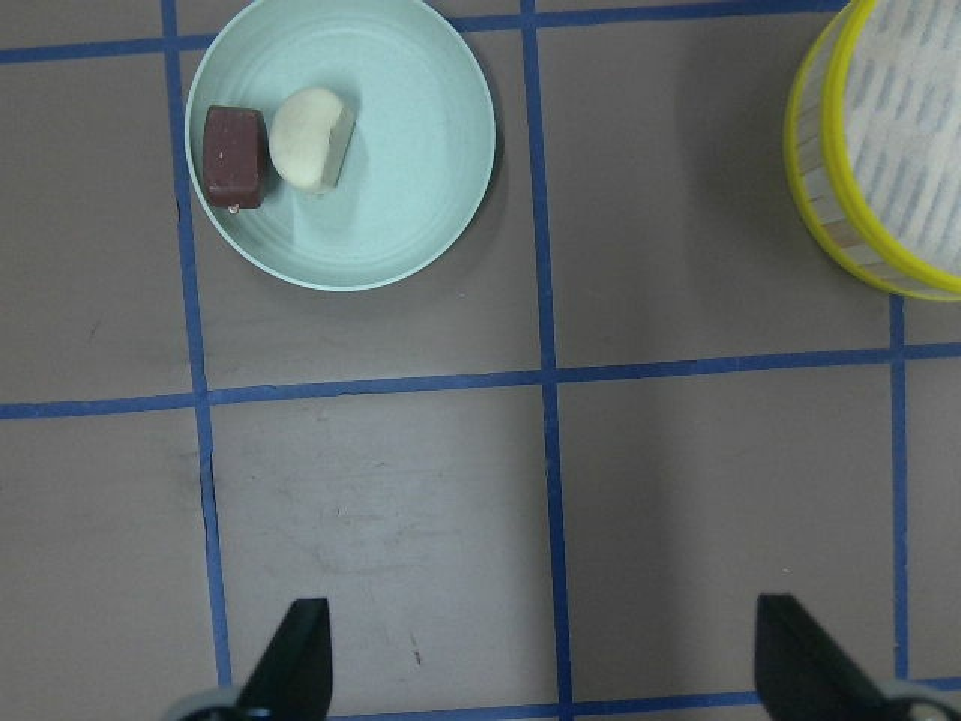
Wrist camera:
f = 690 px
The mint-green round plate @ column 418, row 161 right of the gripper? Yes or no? No.
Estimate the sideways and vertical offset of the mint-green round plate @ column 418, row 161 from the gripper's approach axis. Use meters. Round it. left: 0.06 / up: 0.16
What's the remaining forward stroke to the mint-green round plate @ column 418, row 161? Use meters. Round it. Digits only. 0.32
